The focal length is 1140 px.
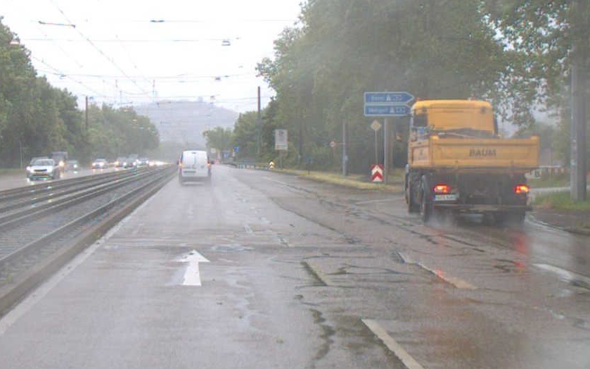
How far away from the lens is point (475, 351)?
30.8 ft

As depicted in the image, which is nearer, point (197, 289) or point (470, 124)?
point (197, 289)

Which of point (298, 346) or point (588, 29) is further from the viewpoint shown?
point (588, 29)

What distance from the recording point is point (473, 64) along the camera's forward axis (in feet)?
217

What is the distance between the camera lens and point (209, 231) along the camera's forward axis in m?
23.6

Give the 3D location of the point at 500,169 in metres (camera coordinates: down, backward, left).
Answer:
(-0.33, -26.12, -4.68)

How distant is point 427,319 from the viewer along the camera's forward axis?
36.2ft

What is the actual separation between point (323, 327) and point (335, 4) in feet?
182

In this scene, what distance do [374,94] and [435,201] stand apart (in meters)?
31.3

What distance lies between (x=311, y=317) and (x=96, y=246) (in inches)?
329

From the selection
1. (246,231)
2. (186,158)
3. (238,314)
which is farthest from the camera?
(186,158)

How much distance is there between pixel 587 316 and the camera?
11582mm

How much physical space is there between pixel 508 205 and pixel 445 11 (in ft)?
128

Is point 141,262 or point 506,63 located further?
point 506,63

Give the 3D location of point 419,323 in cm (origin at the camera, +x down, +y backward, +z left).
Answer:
(126, -1095, -118)

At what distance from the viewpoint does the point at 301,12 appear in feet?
221

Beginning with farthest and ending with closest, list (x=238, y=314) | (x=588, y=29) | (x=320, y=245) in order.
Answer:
(x=588, y=29), (x=320, y=245), (x=238, y=314)

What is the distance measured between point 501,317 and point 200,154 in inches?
1932

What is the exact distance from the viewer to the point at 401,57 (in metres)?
66.5

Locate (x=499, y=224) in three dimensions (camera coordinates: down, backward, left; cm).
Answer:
(89, -2666, -476)

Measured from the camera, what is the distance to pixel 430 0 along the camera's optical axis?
213ft

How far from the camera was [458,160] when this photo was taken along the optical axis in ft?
85.6

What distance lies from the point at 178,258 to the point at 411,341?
798 cm
